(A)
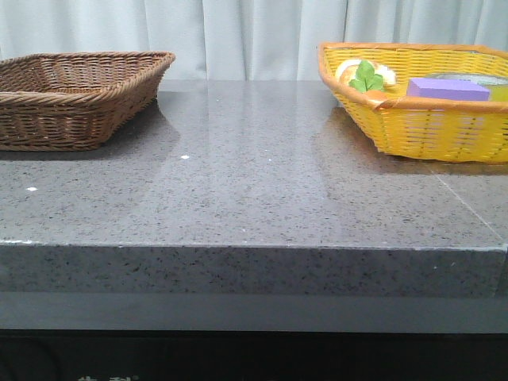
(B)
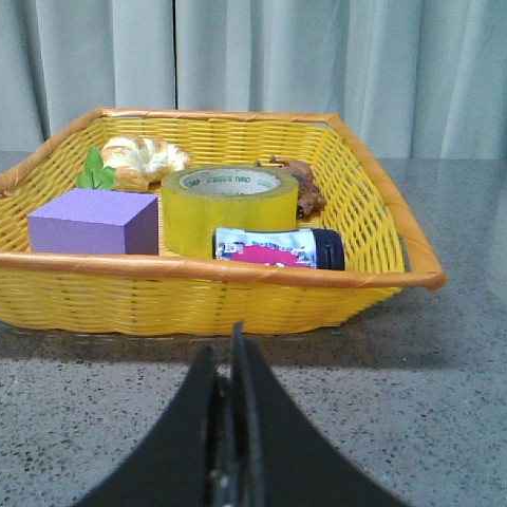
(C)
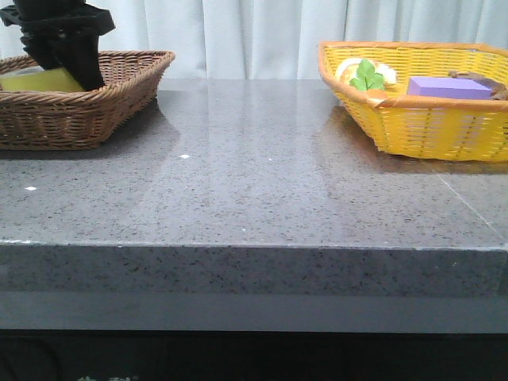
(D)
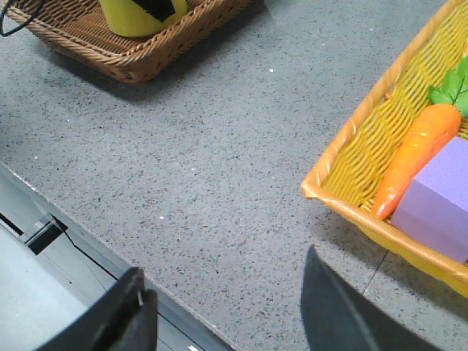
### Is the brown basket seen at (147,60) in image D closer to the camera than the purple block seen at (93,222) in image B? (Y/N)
N.

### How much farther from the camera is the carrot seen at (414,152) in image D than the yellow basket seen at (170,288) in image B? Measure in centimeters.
8.1 cm.

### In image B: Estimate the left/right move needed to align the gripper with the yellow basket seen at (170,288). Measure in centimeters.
2.8 cm left.

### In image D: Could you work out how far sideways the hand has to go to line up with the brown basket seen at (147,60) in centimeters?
8.2 cm left.

